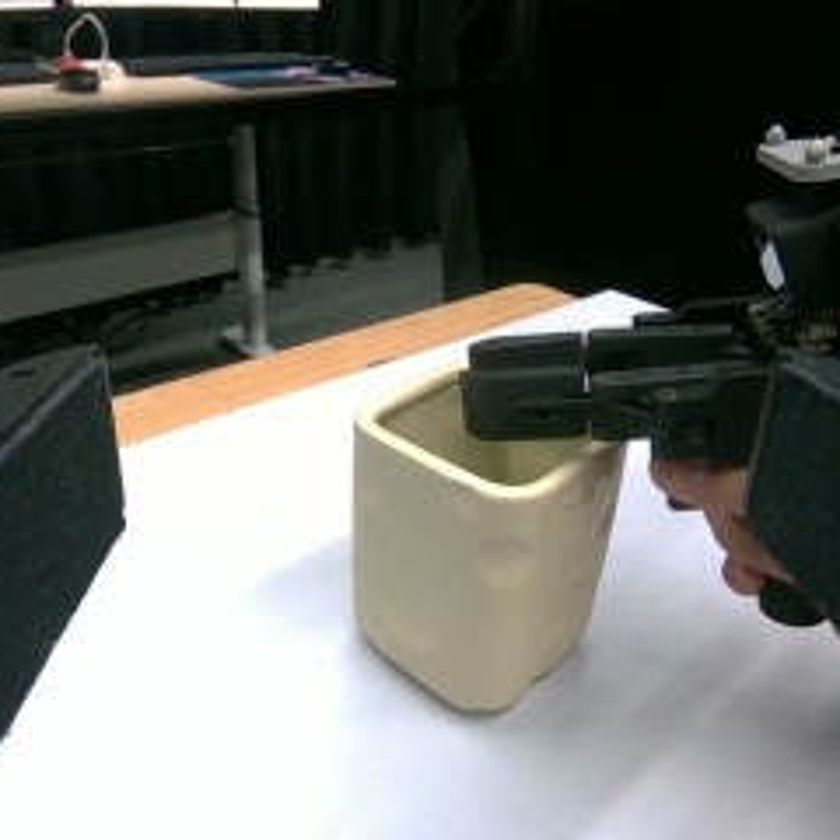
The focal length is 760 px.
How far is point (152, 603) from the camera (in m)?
0.35
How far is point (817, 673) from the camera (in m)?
0.31
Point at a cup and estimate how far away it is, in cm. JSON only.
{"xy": [481, 561], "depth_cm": 25.0}
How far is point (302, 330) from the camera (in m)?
2.21
